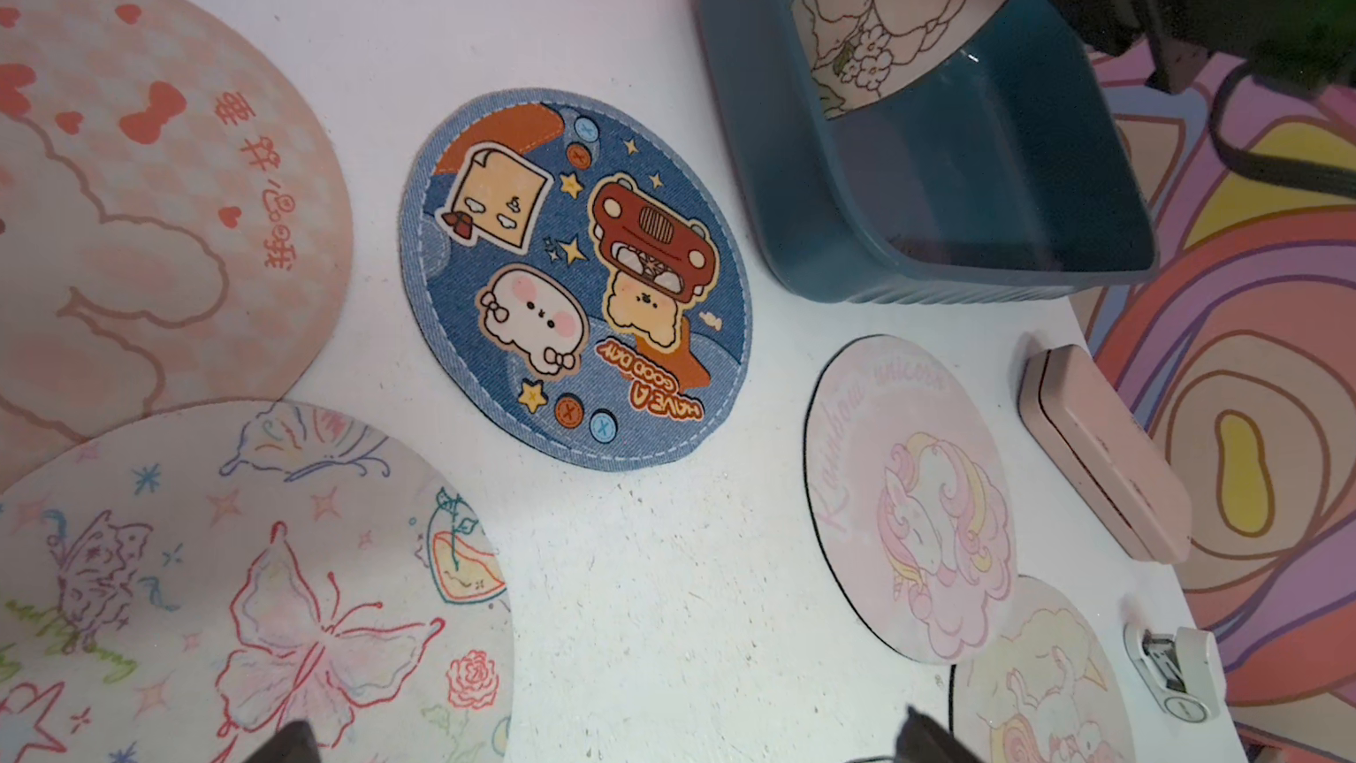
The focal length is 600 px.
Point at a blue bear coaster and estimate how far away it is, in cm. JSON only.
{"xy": [577, 289], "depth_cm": 27.5}
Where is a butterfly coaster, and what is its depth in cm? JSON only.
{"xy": [236, 573], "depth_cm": 18.9}
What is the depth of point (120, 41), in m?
0.21
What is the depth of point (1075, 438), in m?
0.41
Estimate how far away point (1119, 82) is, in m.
0.51
